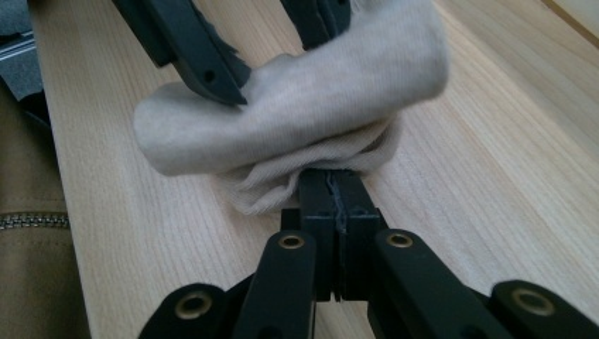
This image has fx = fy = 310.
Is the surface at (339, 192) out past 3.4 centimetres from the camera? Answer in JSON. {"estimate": true}
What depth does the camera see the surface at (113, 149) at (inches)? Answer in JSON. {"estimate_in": 5.1}
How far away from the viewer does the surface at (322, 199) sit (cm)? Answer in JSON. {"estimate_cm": 7.2}
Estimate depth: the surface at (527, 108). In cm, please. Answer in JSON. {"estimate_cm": 12.7}
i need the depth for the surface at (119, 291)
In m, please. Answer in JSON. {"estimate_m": 0.107}
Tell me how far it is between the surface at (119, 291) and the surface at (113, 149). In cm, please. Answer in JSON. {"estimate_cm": 5.9}
